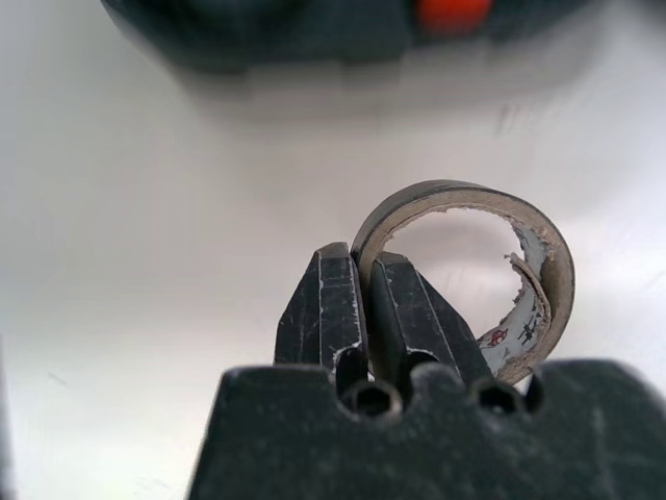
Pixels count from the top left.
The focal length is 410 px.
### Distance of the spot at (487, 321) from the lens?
About 112 mm from the camera.

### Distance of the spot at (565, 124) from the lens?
About 126 mm from the camera.

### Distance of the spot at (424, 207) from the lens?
About 100 mm from the camera.

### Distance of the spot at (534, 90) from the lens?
About 126 mm from the camera.

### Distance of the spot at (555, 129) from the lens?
About 126 mm from the camera.

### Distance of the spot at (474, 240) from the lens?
About 108 mm from the camera.

